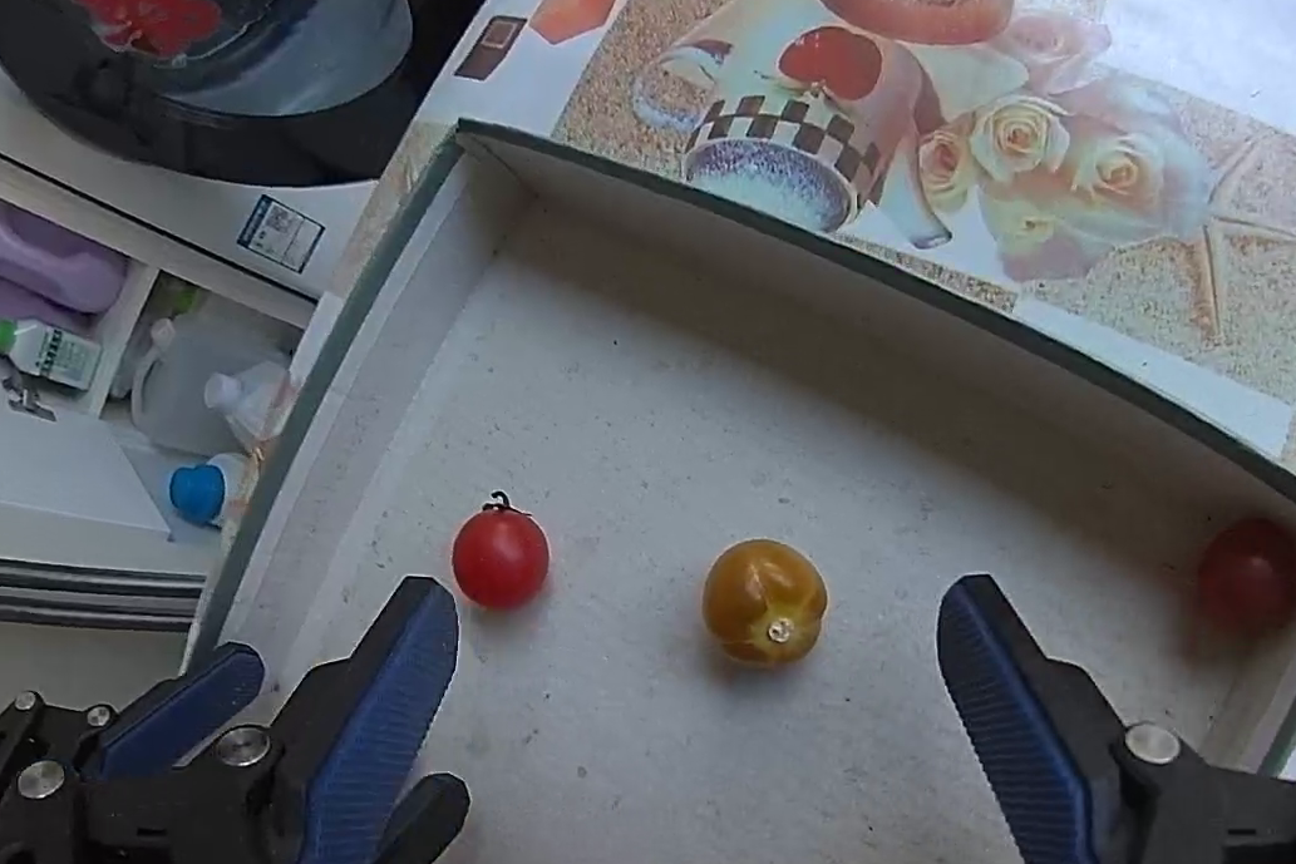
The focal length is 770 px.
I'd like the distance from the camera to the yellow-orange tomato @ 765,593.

The camera is 132 mm from the yellow-orange tomato @ 765,593.

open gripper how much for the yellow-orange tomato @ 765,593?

22 mm, roughly.

